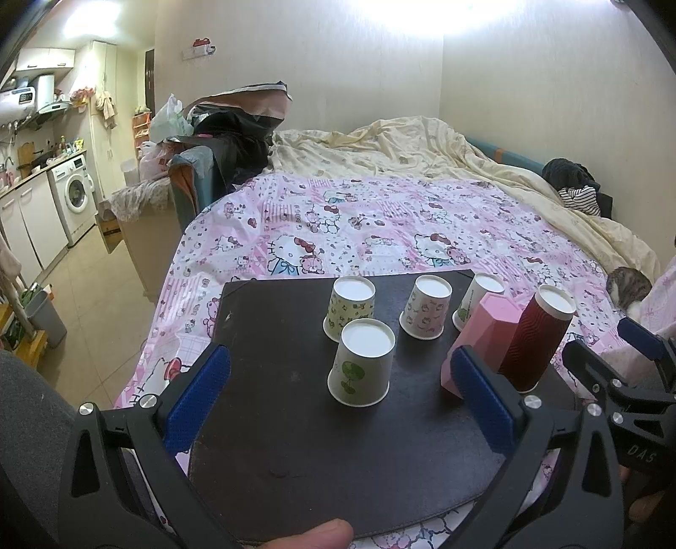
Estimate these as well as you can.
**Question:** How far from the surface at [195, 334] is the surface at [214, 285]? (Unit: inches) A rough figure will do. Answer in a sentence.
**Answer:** My estimate is 5 inches.

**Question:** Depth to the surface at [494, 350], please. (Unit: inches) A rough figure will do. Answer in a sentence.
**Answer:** It's about 9 inches away.

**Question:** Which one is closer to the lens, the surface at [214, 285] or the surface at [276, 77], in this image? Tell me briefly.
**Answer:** Looks like the surface at [214, 285].

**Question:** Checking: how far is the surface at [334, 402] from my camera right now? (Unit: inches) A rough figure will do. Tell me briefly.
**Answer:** Around 10 inches.

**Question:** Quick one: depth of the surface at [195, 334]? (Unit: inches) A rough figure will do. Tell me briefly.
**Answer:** 13 inches from the camera.

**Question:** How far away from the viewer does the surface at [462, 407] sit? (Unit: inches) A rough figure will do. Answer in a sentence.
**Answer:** Its depth is about 10 inches.

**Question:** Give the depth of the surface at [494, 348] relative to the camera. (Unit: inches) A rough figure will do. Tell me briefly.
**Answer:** 9 inches from the camera.

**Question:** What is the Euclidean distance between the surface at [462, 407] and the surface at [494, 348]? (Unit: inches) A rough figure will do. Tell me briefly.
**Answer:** Best guess: 4 inches.

